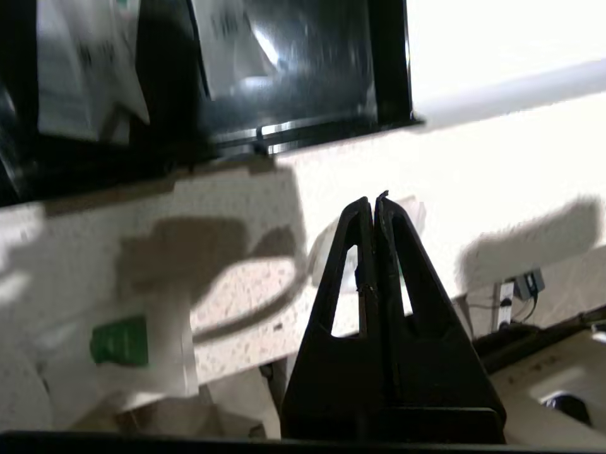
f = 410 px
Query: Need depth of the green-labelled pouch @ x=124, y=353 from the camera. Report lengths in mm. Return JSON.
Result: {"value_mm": 231}
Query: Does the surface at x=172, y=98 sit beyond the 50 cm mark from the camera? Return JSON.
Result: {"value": false}
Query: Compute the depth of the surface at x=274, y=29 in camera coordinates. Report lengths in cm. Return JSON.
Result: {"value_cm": 22.0}
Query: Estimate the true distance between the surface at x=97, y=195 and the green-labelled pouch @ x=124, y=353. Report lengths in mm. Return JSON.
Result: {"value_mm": 88}
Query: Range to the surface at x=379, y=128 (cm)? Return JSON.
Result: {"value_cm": 20.9}
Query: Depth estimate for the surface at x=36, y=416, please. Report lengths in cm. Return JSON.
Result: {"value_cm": 26.3}
